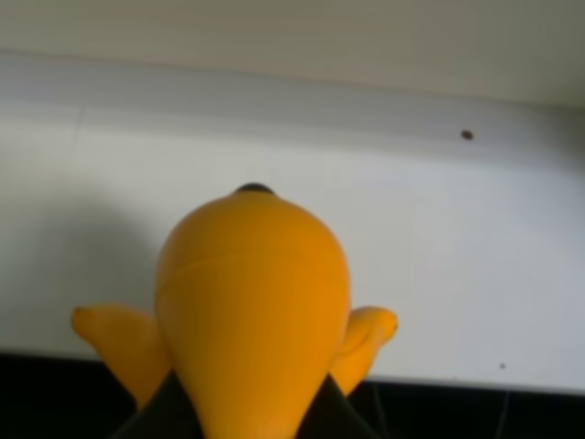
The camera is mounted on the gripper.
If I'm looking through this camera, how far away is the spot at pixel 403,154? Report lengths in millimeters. 298 millimeters
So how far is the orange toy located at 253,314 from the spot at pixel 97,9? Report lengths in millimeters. 260 millimeters
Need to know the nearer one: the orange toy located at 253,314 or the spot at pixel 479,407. the orange toy located at 253,314
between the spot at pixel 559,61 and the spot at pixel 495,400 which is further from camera the spot at pixel 559,61
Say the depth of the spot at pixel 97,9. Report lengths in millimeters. 261 millimeters
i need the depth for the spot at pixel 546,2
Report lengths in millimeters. 278 millimeters
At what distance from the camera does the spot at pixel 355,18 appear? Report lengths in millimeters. 279 millimeters
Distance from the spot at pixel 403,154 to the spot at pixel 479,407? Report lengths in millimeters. 148 millimeters
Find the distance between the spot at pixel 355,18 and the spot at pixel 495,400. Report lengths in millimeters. 221 millimeters
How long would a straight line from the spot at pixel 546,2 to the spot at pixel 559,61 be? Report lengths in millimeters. 50 millimeters
